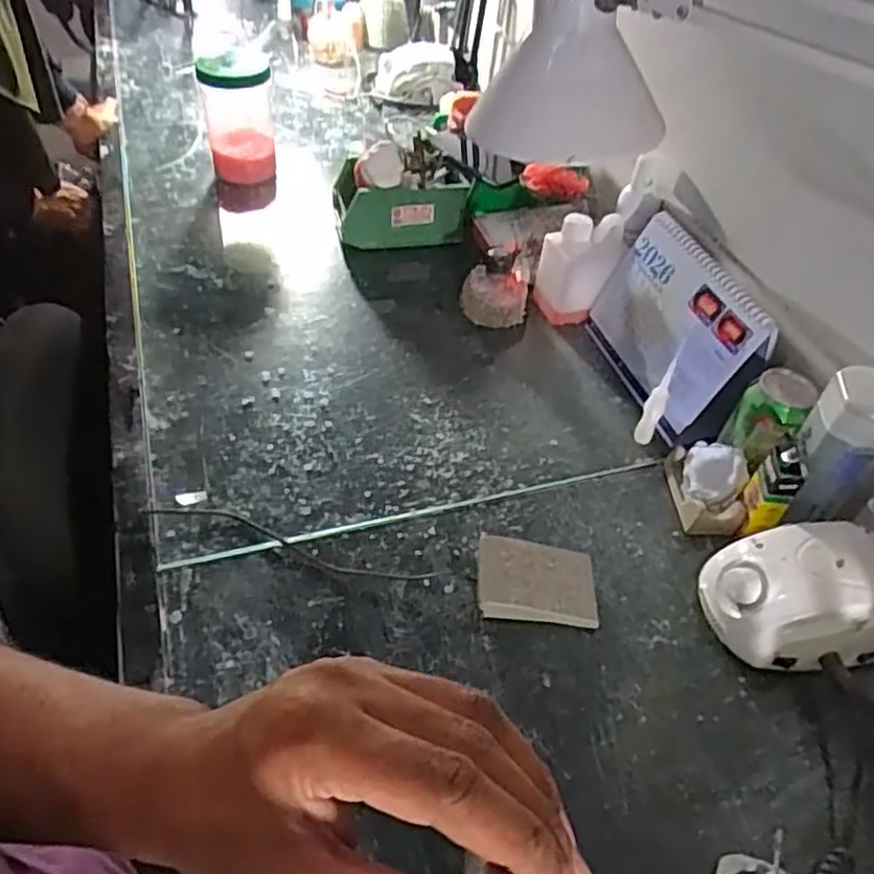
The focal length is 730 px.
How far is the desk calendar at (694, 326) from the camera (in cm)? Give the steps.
Endpoints: (612, 272), (738, 400)
True size ≈ 19.1 cm
Apparent size = √((738 − 612)² + (400 − 272)²) = 180 px
Depth = focal length × true size / apparent size = 730 × 19.1 / 180 = 77.5 cm
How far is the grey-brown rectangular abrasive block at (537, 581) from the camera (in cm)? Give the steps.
Endpoints: (477, 575), (594, 588)
True size ≈ 10.1 cm
Apparent size = √((594 − 477)² + (588 − 575)²) = 118 px
Depth = focal length × true size / apparent size = 730 × 10.1 / 118 = 62.5 cm
